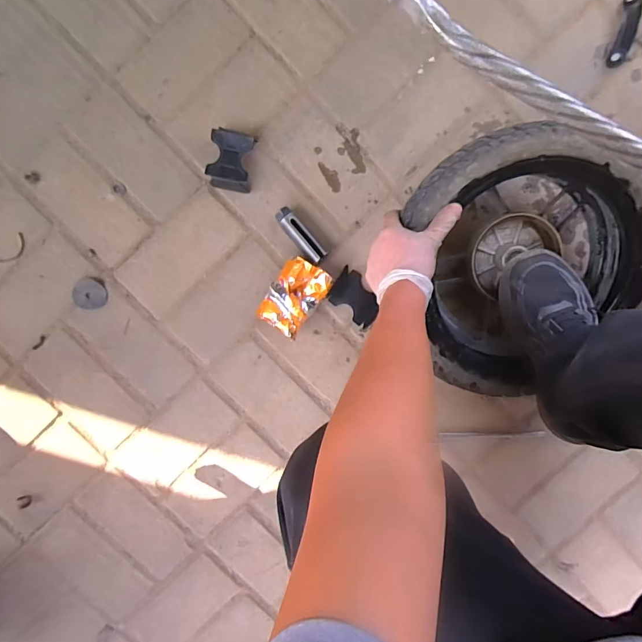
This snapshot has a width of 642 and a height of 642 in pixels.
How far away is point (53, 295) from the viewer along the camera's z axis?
624 mm

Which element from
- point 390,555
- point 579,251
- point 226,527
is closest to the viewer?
point 390,555

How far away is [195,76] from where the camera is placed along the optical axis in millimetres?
592

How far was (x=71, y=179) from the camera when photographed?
611 millimetres

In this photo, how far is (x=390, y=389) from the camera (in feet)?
1.001

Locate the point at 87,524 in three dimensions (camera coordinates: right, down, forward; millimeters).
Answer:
(-366, 325, 653)

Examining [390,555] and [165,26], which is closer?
[390,555]

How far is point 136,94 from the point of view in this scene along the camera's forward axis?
0.601 m

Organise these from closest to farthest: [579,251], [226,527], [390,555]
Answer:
[390,555] → [579,251] → [226,527]

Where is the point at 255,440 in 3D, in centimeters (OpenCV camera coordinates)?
(-9.8, 19.1, 62.6)

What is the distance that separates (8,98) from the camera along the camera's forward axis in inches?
24.13

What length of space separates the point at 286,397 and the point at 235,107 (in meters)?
0.436

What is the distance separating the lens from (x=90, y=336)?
0.635m

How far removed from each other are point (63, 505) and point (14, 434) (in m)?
0.135

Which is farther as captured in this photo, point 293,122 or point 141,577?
point 141,577

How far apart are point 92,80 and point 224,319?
39.0 centimetres

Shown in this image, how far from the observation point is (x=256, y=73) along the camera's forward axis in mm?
585

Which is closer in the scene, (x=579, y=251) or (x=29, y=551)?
(x=579, y=251)

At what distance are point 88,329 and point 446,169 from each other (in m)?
0.564

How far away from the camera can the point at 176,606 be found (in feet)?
2.154

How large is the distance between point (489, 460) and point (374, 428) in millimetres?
410

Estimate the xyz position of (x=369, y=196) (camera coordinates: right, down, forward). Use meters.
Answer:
(0.076, -0.185, 0.582)

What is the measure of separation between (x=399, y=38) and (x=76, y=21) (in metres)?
0.460
